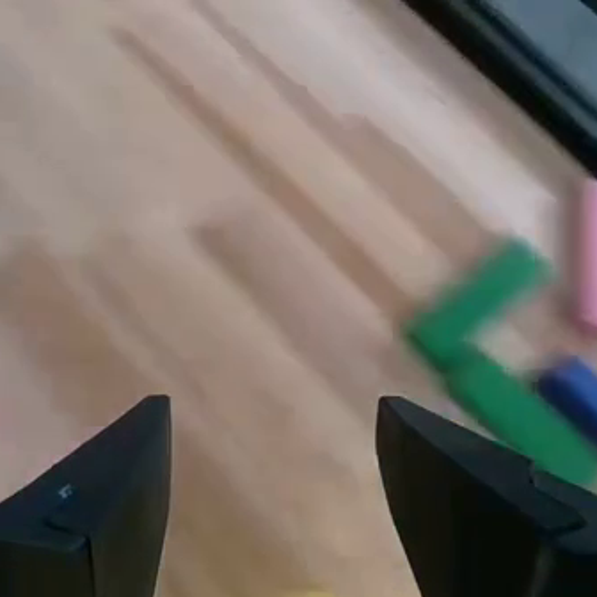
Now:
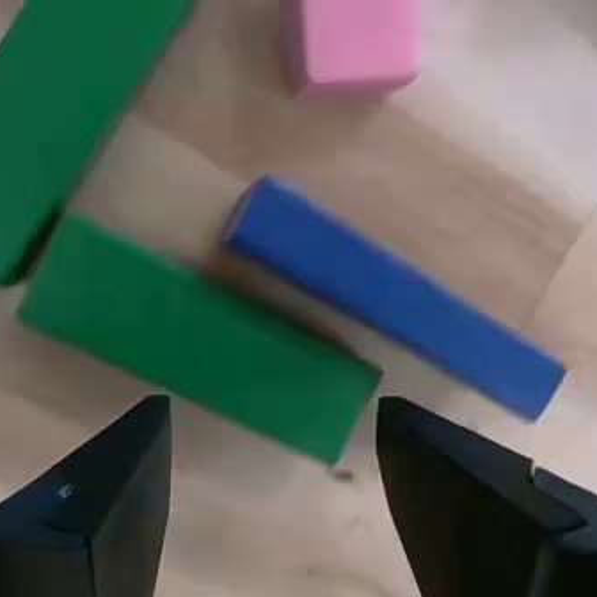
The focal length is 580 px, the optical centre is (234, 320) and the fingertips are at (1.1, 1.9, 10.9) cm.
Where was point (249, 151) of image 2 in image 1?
[545, 345]
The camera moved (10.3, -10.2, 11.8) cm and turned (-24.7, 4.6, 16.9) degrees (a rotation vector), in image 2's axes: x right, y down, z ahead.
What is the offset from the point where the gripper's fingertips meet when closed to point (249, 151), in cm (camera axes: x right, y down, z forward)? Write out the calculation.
In image 1: (545, 345)
Lens distortion: small
Corrected for the turn = (545, 345) rotated by (24.7, -4.6, -16.9) degrees = (473, -5)
Shift in x = 473 − 249 = 224 px
Pixels from centre = 473 − 234 = 239 px
Depth = (focal length × move right − pixels from centre × move ahead) ÷ shift = (580 × 10.3 − 239 × 11.8) ÷ 224 = (5974 − 2820.2) ÷ 224 = 3153.8 ÷ 224 = 14.1 cm
Right of the camera = (x − centre x) × depth ÷ focal length = (249 − 234) × 14.1 ÷ 580 = 0.4 cm
Down from the camera = (y − centre y) × depth ÷ focal length = (151 − 320) × 14.1 ÷ 580 = -4.1 cm
Offset = (right, down, depth) − fingertips = (0.4, -4.1, 14.1) − (1.1, 1.9, 10.9) = (-0.7, -6.0, 3.2) cm
Between the fingers? no
